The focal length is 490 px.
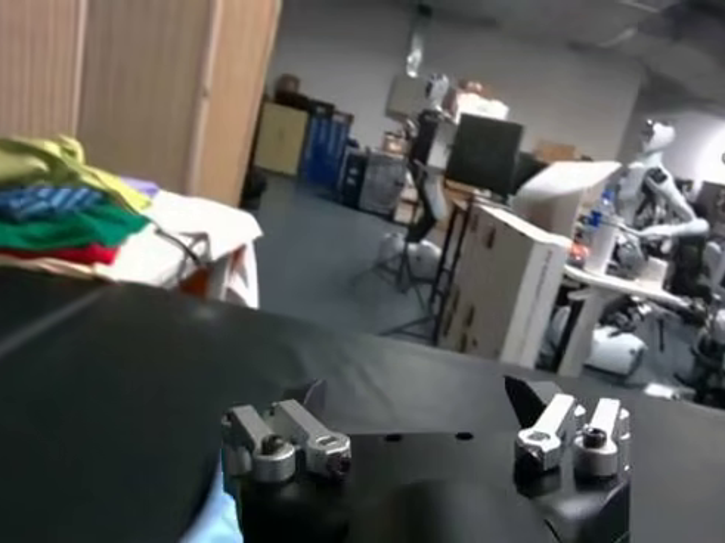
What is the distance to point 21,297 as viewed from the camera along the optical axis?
55.4 centimetres

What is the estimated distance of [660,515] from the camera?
0.419 metres

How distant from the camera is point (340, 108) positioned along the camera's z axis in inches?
286.69

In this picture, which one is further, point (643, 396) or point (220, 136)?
point (220, 136)

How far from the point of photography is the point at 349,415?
469 millimetres

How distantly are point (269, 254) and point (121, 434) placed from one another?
10.976 ft

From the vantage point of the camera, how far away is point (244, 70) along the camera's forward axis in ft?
7.479

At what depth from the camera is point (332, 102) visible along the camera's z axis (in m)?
7.272

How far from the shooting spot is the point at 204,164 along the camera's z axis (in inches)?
85.69

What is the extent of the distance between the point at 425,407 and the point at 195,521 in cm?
26.3

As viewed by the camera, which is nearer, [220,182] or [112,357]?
[112,357]

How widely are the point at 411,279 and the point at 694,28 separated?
5.657 metres

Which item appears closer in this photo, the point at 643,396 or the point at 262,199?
the point at 643,396

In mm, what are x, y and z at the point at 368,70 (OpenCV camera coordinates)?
(96, -2940, 7087)

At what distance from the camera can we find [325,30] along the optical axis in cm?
704.2

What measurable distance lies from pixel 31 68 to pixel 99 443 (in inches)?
82.87

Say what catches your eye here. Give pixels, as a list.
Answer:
- blue shirt (217, 520)

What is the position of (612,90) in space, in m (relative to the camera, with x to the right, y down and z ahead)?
(3.493, -2.530, 6.506)
